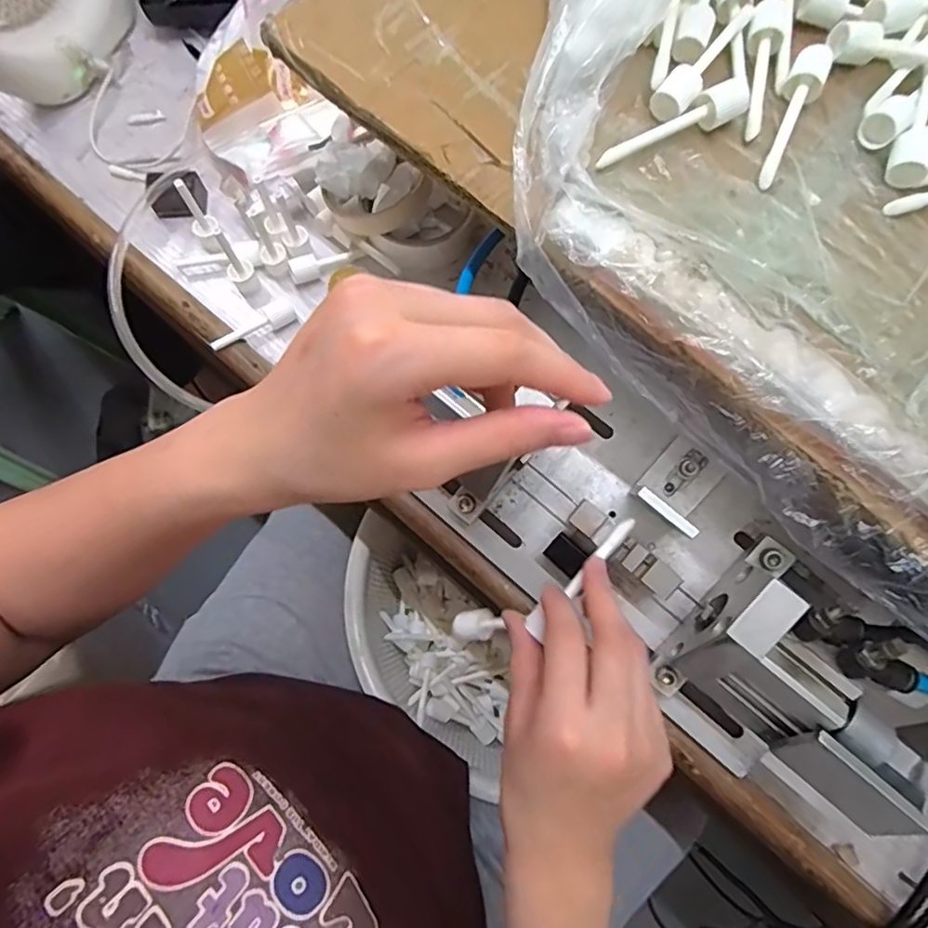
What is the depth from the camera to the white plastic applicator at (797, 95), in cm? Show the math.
Opposite edges: (827, 44), (757, 184)
Actual size across the view ≈ 8.1 cm
Apparent size = sqrt((827 - 757)^2 + (184 - 44)^2) = 157 px
Focal length ≈ 570 px
Depth = focal length * actual size / apparent size = 570 * 8.1 / 157 = 29.4 cm
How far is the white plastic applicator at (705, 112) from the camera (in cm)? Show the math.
Opposite edges: (597, 170), (749, 88)
Actual size across the view ≈ 8.9 cm
Apparent size = sqrt((749 - 597)^2 + (170 - 88)^2) = 173 px
Depth = focal length * actual size / apparent size = 570 * 8.9 / 173 = 29.3 cm
